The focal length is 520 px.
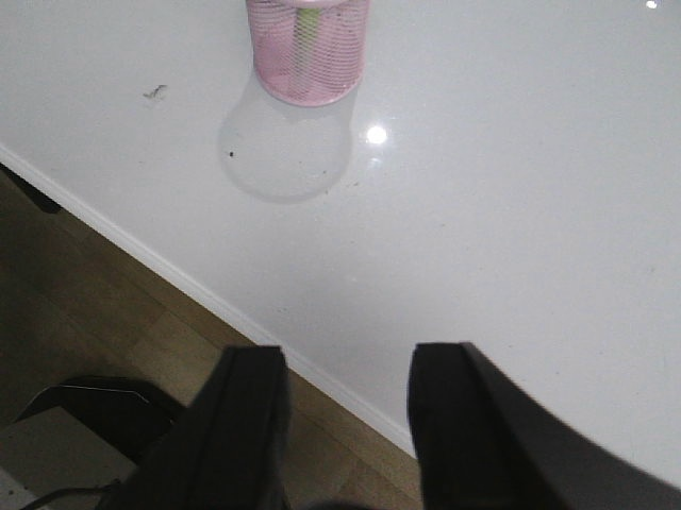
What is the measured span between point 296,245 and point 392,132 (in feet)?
0.360

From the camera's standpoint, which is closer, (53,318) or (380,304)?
(380,304)

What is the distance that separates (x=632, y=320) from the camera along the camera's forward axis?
333mm

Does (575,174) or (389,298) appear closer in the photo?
(389,298)

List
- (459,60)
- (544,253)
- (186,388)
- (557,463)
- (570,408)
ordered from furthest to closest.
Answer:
1. (186,388)
2. (459,60)
3. (544,253)
4. (570,408)
5. (557,463)

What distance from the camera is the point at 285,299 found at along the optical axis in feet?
1.079

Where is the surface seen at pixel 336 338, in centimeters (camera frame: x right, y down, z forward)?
(0.0, 5.9, 32.2)

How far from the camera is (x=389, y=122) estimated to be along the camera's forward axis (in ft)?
1.240

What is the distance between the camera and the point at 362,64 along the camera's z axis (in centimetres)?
38.2

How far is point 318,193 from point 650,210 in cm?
22.7

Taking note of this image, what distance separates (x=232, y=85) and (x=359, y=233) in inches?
5.77

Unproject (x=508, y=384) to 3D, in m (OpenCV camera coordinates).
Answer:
(0.030, 0.025, 0.094)

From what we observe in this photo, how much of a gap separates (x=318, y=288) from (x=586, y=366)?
17.1 cm

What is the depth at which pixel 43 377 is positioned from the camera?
1.028 meters

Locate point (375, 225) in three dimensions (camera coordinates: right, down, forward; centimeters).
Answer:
(2.5, -1.1, 34.9)

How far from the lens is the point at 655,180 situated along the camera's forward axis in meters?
0.370

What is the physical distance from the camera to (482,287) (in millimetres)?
337

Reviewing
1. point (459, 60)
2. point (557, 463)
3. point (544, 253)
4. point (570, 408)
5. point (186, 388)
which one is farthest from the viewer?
point (186, 388)

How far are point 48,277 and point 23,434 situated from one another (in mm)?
372

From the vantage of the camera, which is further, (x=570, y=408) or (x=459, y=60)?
(x=459, y=60)

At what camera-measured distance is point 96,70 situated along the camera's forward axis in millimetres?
383

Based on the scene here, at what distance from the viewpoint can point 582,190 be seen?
1.196 feet

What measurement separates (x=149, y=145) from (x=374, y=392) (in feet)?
0.735
